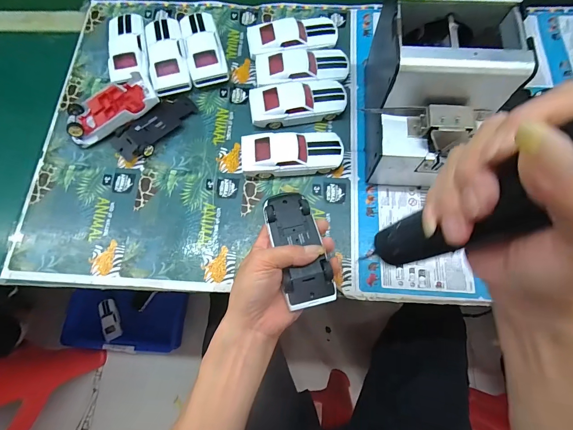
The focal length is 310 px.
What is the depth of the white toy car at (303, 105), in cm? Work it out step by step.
Edges: (250, 111), (347, 94)
True size ~ 13.4 cm
Apparent size = sqrt((347 - 250)**2 + (111 - 94)**2) = 98 px
Depth = focal length * true size / apparent size = 310 * 13.4 / 98 = 42.4 cm
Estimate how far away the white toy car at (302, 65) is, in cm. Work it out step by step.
Edges: (255, 68), (349, 63)
True size ~ 13.3 cm
Apparent size = sqrt((349 - 255)**2 + (68 - 63)**2) = 94 px
Depth = focal length * true size / apparent size = 310 * 13.3 / 94 = 43.9 cm
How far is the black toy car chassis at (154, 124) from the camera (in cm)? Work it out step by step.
Edges: (119, 154), (192, 100)
True size ~ 12.3 cm
Apparent size = sqrt((192 - 119)**2 + (154 - 100)**2) = 91 px
Depth = focal length * true size / apparent size = 310 * 12.3 / 91 = 41.9 cm
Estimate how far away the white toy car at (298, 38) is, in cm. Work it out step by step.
Edges: (247, 40), (338, 29)
True size ~ 13.4 cm
Apparent size = sqrt((338 - 247)**2 + (40 - 29)**2) = 92 px
Depth = focal length * true size / apparent size = 310 * 13.4 / 92 = 45.2 cm
